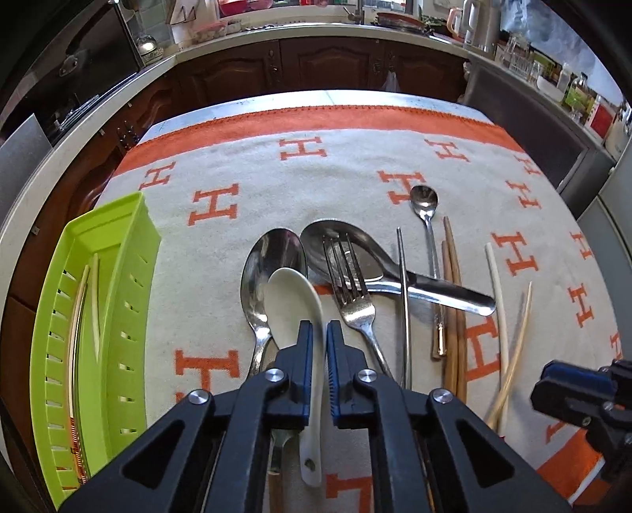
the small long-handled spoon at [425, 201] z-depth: 18.2 cm.
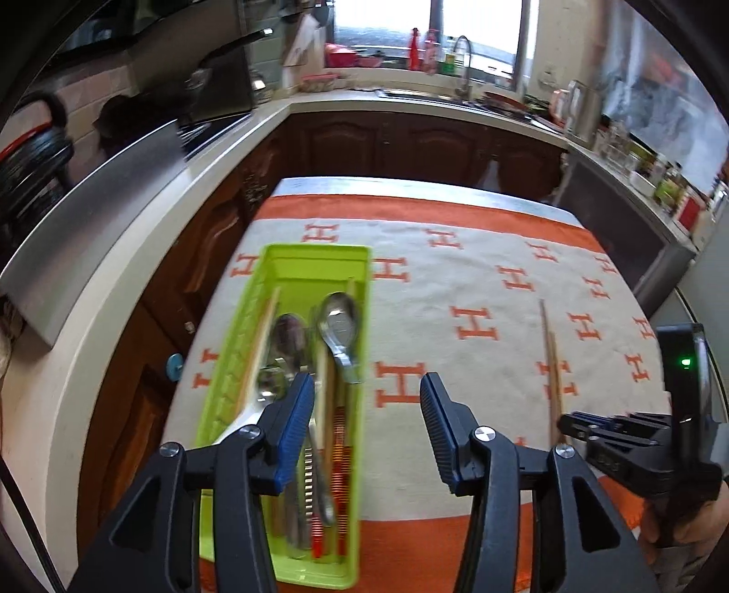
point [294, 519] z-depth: 15.0 cm.
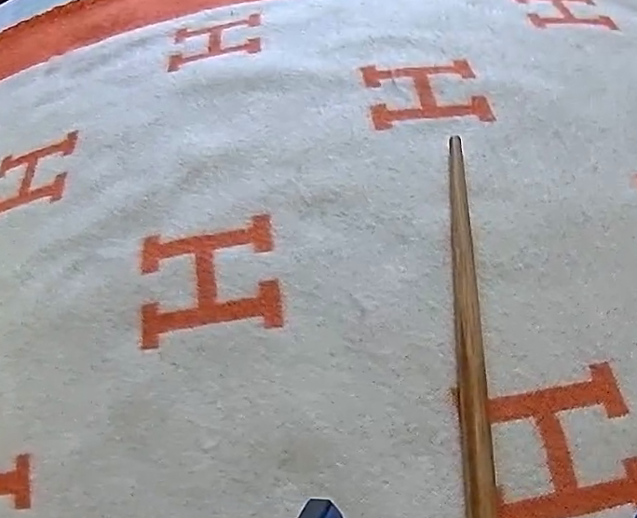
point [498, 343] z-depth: 15.1 cm.
